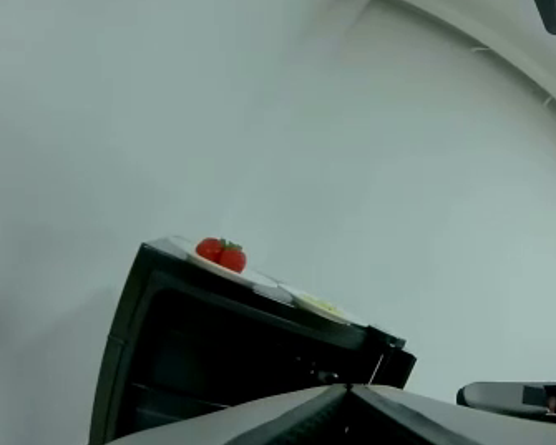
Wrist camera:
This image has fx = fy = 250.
Query: How far away from the viewer does the red food at [214, 249] sit? [cm] Just the number.
Result: 30.6
Query: What's the camera depth reading for the point at [460, 213]? [cm] Just the number.
Result: 94.9
Query: What's the depth of the point at [336, 78] in this frame? [cm] Just the number.
Result: 112.2
